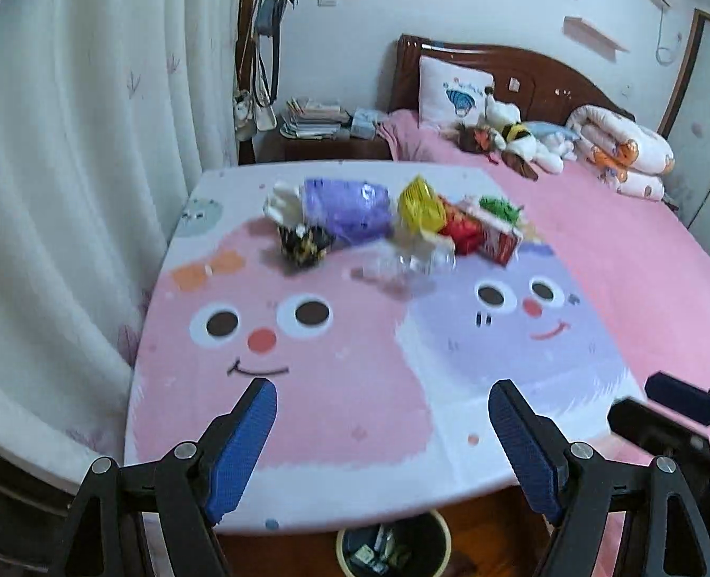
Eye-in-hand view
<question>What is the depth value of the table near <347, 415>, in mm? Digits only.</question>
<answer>288</answer>
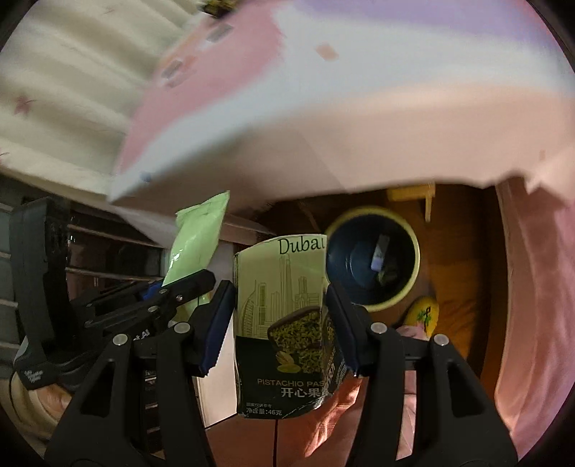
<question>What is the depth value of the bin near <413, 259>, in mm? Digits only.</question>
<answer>415</answer>
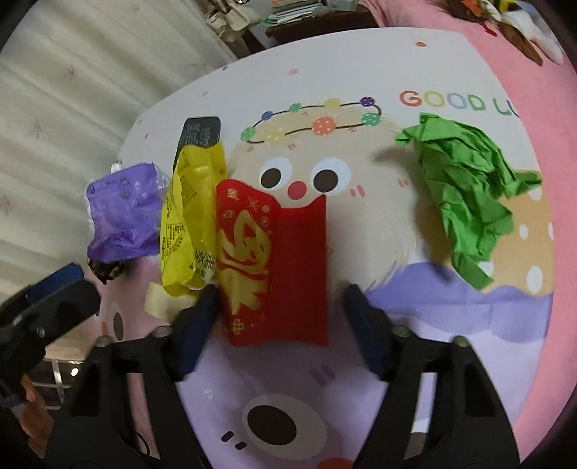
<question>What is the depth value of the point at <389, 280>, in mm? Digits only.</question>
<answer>111</answer>
